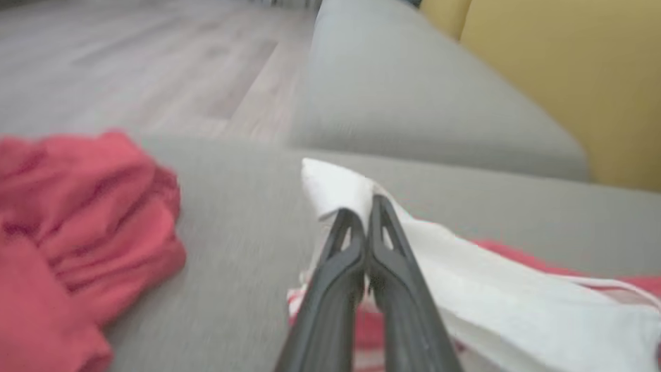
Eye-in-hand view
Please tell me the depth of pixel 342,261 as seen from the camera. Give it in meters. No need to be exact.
0.08 m
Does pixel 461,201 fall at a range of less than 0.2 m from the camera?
No
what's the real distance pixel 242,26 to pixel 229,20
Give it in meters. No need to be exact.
0.16 m
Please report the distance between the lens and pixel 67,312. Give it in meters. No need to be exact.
0.18 m
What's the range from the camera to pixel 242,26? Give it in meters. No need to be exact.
2.44 m
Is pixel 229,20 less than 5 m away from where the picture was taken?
Yes
